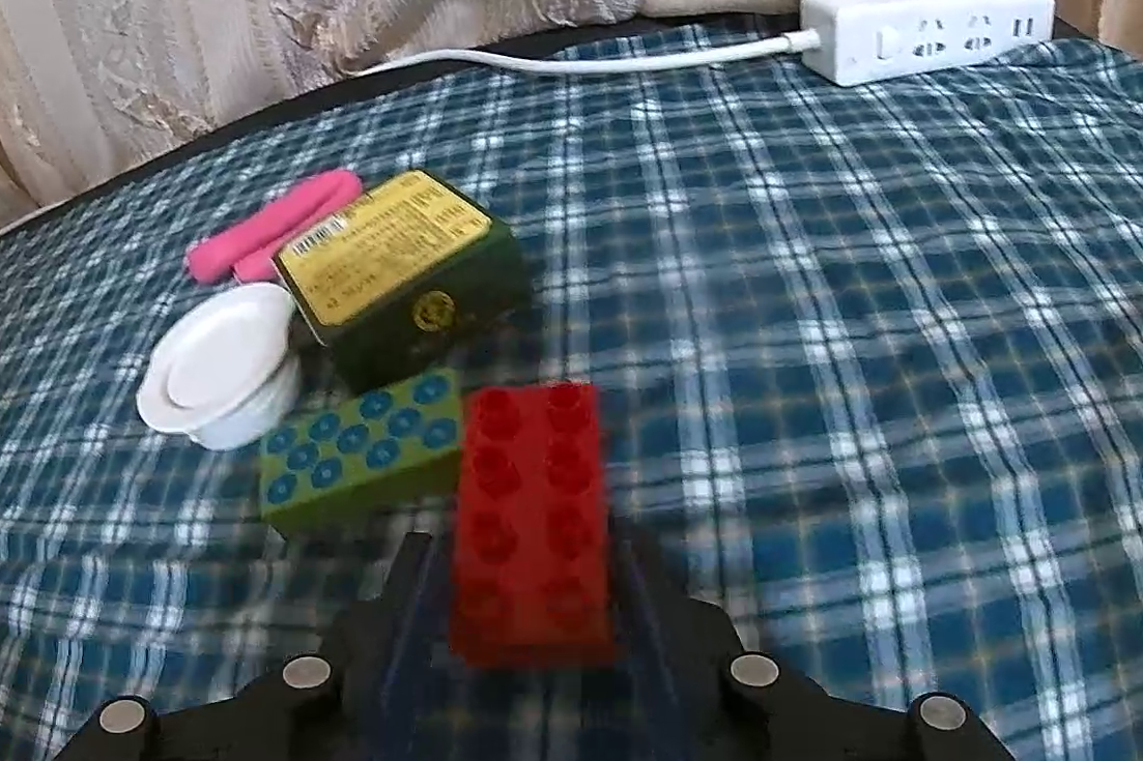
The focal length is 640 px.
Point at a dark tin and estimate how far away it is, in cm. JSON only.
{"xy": [416, 285], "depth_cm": 17.8}
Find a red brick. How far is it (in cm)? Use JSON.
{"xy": [533, 517], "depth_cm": 12.1}
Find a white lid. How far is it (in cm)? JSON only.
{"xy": [222, 367], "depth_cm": 19.3}
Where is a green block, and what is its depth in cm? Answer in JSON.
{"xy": [362, 460], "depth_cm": 15.9}
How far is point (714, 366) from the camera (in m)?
0.170
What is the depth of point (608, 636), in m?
0.106
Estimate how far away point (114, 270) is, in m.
0.311
